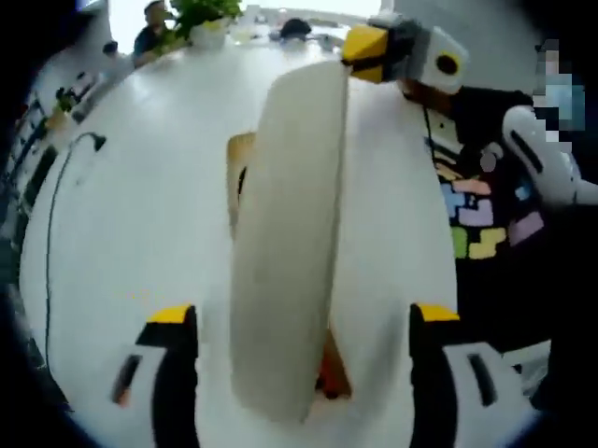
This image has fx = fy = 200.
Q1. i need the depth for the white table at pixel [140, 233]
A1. around 14.5 centimeters

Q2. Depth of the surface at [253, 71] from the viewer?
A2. around 31.6 centimeters

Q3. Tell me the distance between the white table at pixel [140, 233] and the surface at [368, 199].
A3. around 23.1 centimeters

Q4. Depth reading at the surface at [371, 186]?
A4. around 18.6 centimeters

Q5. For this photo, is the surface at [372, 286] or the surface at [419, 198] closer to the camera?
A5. the surface at [372, 286]

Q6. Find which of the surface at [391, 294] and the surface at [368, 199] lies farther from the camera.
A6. the surface at [368, 199]

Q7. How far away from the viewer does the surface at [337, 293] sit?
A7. around 13.9 centimeters

